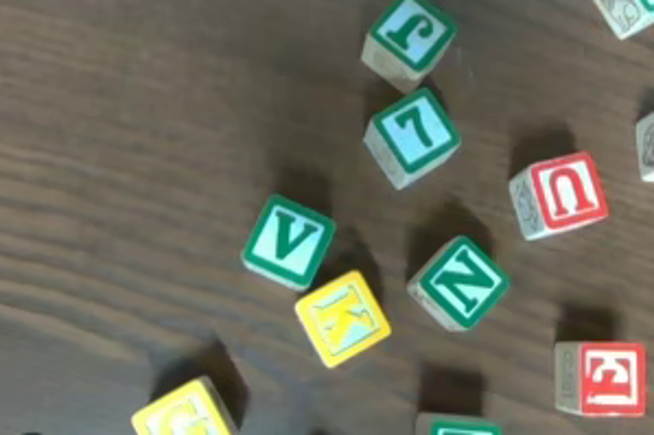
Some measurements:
Prompt: How far from the green block @ x=294, y=232 is the red-lettered cube @ x=556, y=189 (mm)?
Response: 115

Prompt: Tell me the width of the green block @ x=294, y=232 in the real world. Give it in mm.
Response: 31

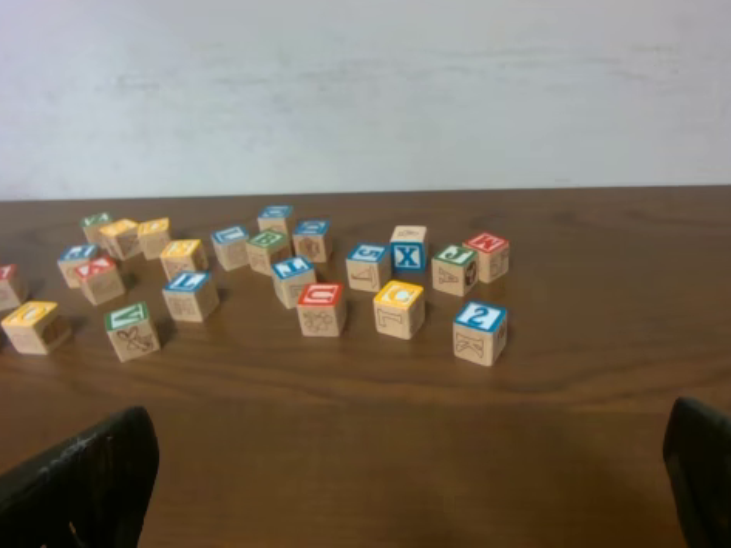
Prompt: How far from the yellow block @ x=397, y=295 is the red-lettered cube @ x=322, y=311 (mm)?
Response: 58

